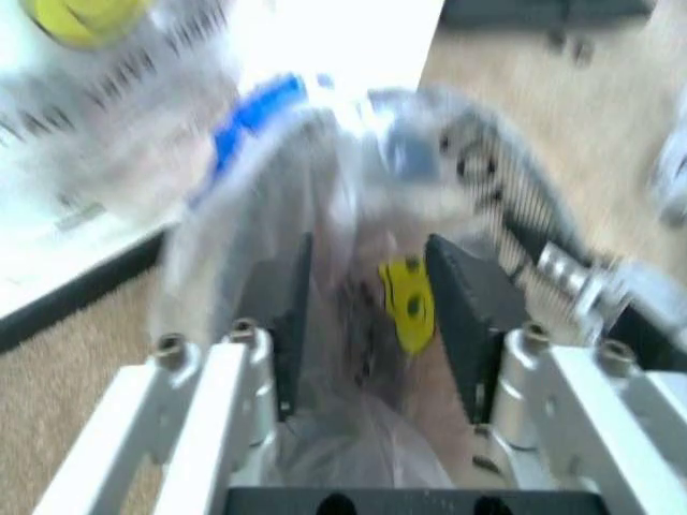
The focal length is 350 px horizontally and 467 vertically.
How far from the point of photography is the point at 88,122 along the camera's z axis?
11.10 inches

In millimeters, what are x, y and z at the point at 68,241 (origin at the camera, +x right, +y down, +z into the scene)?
(-255, -15, 322)

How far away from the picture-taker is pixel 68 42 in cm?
24.9

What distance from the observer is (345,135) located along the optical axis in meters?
0.211

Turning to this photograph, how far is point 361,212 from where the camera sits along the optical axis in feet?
0.792

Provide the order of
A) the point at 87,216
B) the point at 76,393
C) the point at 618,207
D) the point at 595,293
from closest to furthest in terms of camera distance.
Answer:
the point at 595,293 → the point at 87,216 → the point at 76,393 → the point at 618,207

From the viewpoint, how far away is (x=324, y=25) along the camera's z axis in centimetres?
47.7

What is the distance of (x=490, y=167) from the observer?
0.243 metres

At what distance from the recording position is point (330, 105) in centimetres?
20.6

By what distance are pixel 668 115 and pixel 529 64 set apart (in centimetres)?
37.9

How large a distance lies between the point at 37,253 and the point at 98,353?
0.224 m

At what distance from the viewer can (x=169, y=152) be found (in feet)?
1.160

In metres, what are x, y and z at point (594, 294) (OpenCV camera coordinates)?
(0.148, 0.014, 0.203)

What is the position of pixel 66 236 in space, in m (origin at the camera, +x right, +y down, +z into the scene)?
(-0.254, -0.019, 0.318)

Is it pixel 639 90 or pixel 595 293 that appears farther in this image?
pixel 639 90

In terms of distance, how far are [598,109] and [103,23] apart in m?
1.062

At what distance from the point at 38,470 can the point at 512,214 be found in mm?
576

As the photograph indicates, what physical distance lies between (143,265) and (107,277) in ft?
0.158

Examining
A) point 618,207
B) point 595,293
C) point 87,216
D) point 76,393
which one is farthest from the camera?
point 618,207

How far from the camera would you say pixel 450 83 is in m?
0.842

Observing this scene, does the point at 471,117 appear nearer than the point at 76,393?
Yes

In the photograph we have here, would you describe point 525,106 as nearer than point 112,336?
No

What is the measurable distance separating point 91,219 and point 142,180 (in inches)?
2.03
